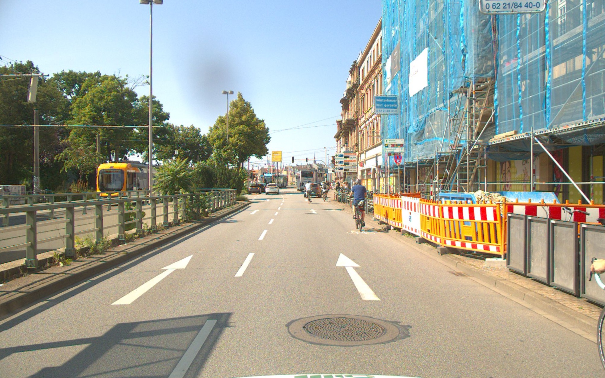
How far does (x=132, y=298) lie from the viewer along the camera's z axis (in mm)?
7208

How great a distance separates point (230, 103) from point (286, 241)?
60.5m

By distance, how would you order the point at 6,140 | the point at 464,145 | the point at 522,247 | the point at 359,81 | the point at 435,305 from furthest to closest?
the point at 359,81, the point at 6,140, the point at 464,145, the point at 522,247, the point at 435,305

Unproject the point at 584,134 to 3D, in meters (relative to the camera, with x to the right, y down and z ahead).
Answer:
(6.06, -1.06, 11.15)

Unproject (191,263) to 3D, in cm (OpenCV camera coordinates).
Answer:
(-237, 151, 1042)

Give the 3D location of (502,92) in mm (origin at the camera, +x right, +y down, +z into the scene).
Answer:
(5903, -2703, 15392)

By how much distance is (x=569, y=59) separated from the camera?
11.6 m

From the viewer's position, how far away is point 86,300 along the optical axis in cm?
716

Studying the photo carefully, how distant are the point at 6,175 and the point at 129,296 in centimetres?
4388

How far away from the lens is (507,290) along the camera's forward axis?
795 centimetres

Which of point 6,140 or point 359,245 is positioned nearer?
point 359,245

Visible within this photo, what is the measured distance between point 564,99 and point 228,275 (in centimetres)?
865

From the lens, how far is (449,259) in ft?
35.9

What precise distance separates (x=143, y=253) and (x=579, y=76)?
1074 centimetres

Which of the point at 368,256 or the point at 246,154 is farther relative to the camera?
the point at 246,154

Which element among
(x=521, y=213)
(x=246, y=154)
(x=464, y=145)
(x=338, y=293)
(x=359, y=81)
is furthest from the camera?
(x=246, y=154)

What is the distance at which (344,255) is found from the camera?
1145 centimetres

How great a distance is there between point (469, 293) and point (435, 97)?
54.0 ft

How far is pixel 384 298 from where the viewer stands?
705 cm

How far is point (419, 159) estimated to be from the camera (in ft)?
79.8

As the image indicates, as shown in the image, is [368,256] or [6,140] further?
[6,140]

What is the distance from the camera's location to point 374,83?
52348mm

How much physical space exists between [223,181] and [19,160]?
60.7 ft
